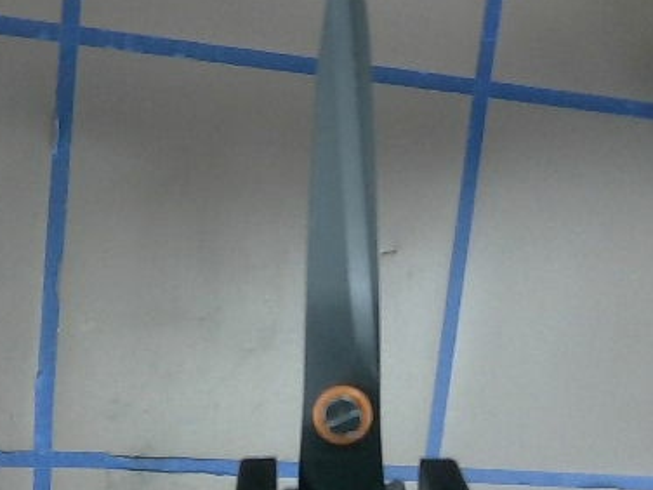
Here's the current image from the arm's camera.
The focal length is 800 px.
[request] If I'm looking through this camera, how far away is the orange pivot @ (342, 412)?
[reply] 0.144 m
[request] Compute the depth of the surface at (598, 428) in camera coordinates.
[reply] 0.518 m
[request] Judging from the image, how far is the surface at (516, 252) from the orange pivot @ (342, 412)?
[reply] 0.373 m
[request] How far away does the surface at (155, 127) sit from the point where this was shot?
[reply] 0.446 m
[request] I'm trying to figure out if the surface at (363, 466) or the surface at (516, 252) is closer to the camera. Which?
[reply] The surface at (363, 466)
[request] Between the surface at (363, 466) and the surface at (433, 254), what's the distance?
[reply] 0.351 m
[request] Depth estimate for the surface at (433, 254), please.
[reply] 0.487 m
